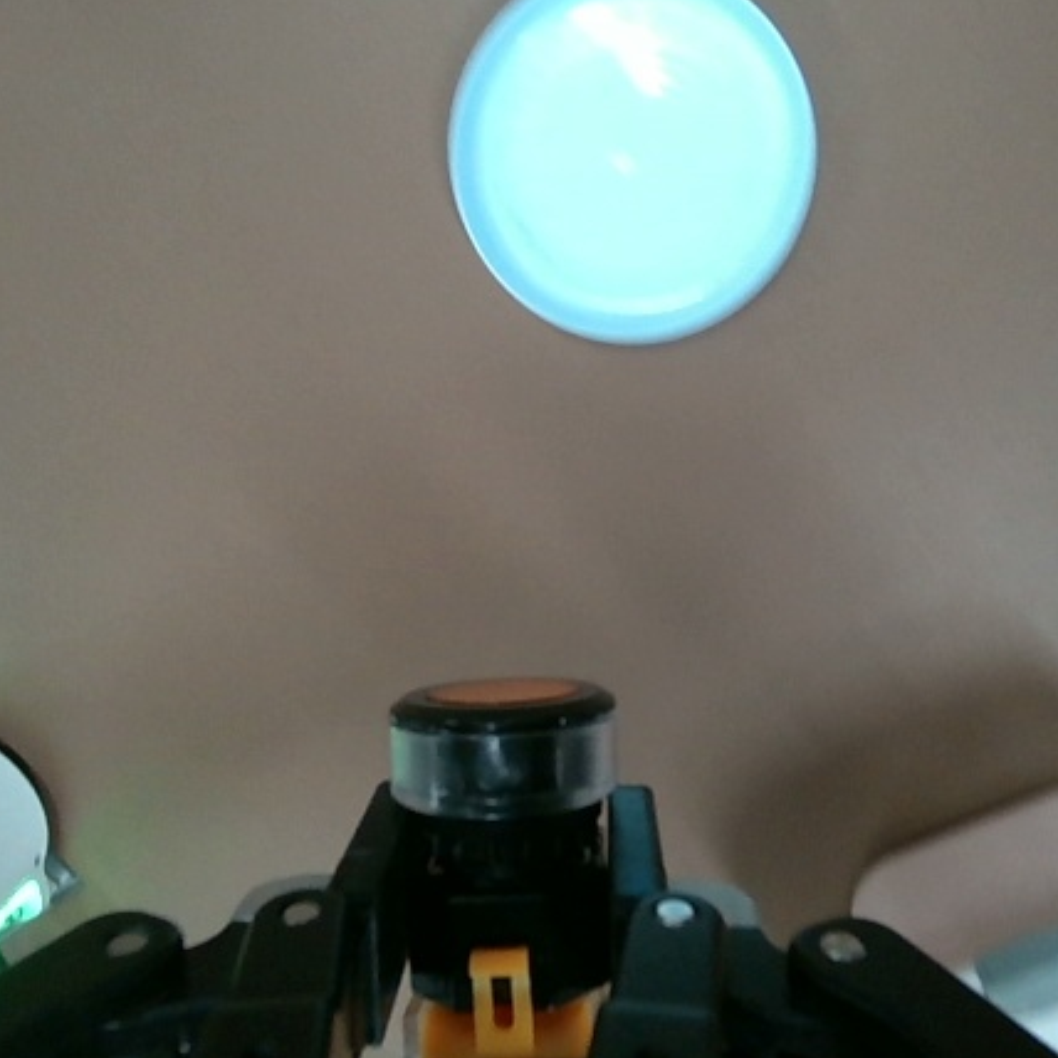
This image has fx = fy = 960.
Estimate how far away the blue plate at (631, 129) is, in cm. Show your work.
True size ≈ 18.7 cm
Edge pixels: (451, 148), (814, 148)
Size in pixels = 814 - 451 = 363 px
Distance = focal length · true size / size in pixels = 960 · 18.7 / 363 = 49.5 cm
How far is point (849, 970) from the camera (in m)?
0.105
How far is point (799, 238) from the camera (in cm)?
51.5
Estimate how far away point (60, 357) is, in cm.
56.5
